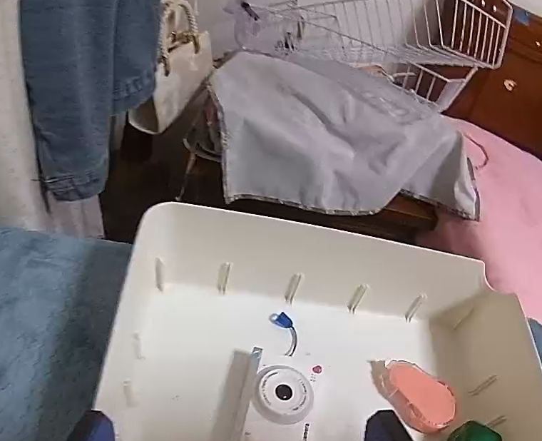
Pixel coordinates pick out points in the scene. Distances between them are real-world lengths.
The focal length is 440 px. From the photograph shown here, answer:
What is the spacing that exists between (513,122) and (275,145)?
28.64 inches

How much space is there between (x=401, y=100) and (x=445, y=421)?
0.701m

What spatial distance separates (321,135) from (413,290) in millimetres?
473

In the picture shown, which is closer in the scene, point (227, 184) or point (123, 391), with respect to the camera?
point (123, 391)

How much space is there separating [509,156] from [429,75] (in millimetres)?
287

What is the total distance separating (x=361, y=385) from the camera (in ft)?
1.072

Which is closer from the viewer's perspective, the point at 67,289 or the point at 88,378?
the point at 88,378

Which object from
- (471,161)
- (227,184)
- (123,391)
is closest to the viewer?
(123,391)

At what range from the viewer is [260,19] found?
85.2cm

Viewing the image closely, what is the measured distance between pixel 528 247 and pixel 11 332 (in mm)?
846

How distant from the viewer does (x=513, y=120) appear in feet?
3.410

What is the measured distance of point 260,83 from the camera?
798 mm

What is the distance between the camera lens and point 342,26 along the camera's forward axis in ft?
3.397

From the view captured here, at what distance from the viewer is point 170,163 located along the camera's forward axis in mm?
1075

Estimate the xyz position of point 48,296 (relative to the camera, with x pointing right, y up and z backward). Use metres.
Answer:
(-0.179, -0.056, -0.317)

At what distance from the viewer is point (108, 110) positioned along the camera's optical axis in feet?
1.861

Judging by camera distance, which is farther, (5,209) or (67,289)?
(5,209)

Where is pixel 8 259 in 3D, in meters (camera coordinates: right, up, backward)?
(-0.228, -0.026, -0.333)

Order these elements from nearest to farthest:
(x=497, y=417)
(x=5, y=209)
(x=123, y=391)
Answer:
(x=123, y=391)
(x=497, y=417)
(x=5, y=209)

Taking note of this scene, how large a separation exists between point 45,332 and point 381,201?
649mm

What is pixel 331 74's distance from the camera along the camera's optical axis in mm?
869

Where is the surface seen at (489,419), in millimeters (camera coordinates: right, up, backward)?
(188, -156, -306)

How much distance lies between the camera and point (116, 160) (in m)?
1.055
